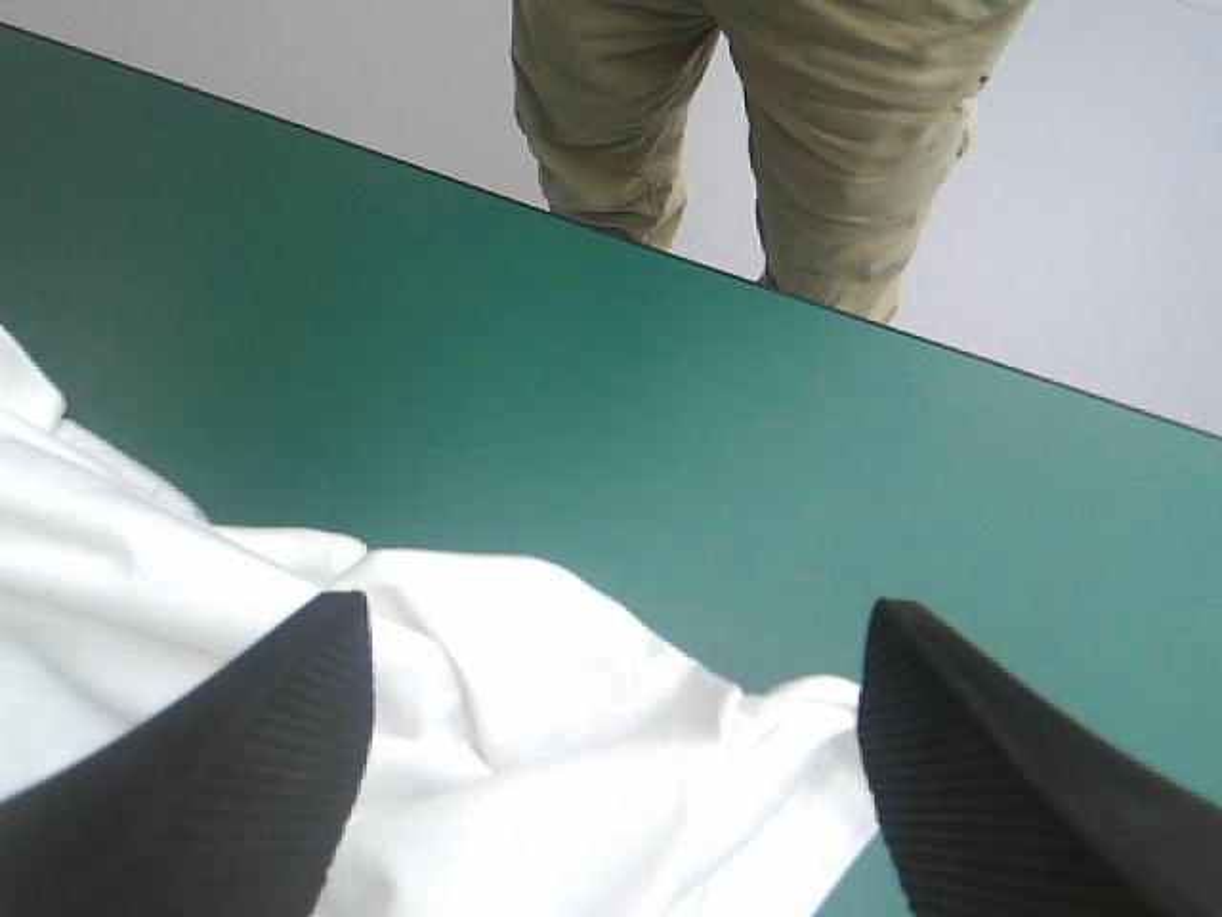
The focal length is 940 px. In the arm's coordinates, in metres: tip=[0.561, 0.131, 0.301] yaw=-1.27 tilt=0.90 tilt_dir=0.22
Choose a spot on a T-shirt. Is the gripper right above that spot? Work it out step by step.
T-shirt: at (537, 767)
Spot straight below the gripper: (541, 836)
Error right in the image ≈ -0.003 m
Error up in the image ≈ 0.019 m
Image right, in the arm's axes = (cos(yaw), sin(yaw)) = (cos(-1.27), sin(-1.27)) = (0.296, -0.955)
Image up, in the arm's axes = (-sin(yaw), cos(yaw)) = (0.955, 0.296)
Move = error right · image right + error up · image up = -0.003 · (0.296, -0.955) + 0.019 · (0.955, 0.296) = (0.017, 0.008) m
Goal = tip + move = (0.561, 0.131) + (0.017, 0.008) = (0.578, 0.139) m
Distance to move = √(0.017² + 0.008²) = 0.019 m
Lined up (within 0.02 m)? 0.019 < 0.02, so yes
